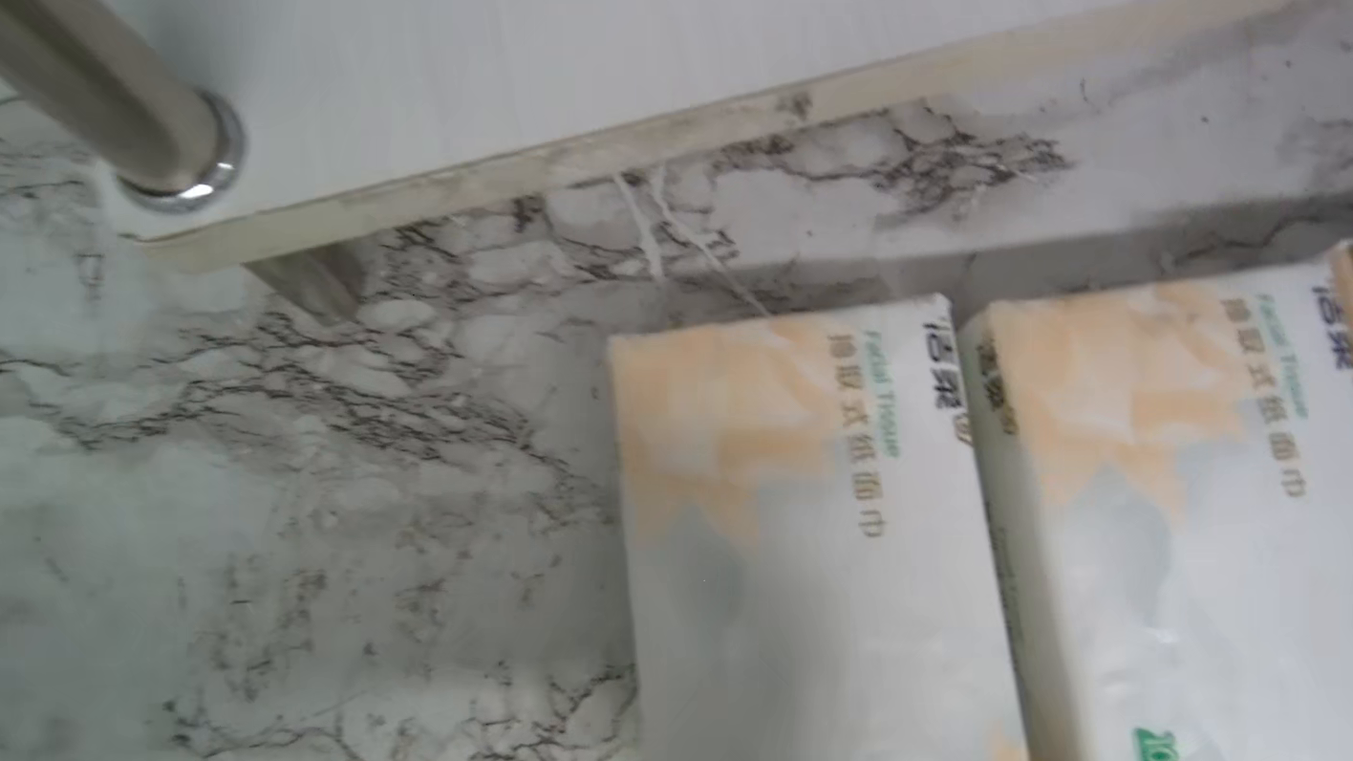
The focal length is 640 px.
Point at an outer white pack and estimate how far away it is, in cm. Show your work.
Location: (835, 755)
Edges: (636, 650), (997, 602)
Apparent span = sqrt((997 - 636)**2 + (650 - 602)**2) = 364 px
Actual span ~ 8.0 cm
Distance = focal length * actual span / apparent span = 640 * 8.0 / 364 = 14.1 cm
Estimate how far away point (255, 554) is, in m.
0.199
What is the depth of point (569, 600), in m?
0.197
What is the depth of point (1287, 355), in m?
0.150
